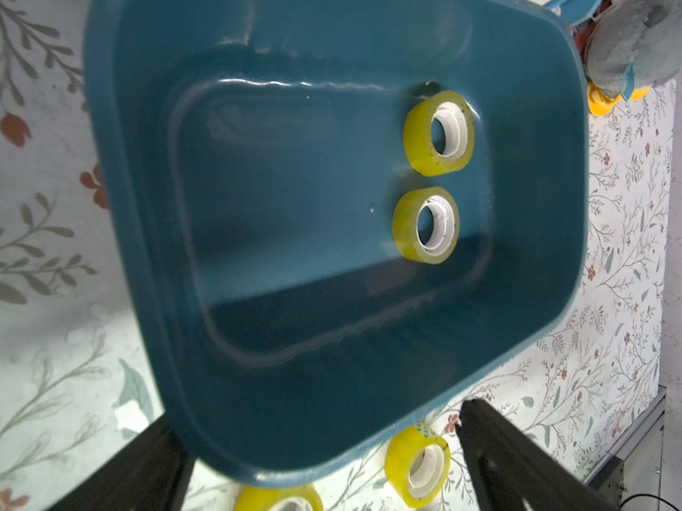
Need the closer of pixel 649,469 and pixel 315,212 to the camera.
pixel 315,212
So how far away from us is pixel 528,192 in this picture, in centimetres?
21.3 centimetres
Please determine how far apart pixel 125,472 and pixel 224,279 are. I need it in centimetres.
8.9 centimetres
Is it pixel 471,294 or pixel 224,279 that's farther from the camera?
pixel 471,294
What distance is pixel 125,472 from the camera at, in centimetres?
6.3 centimetres
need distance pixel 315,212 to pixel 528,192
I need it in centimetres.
16.3 centimetres
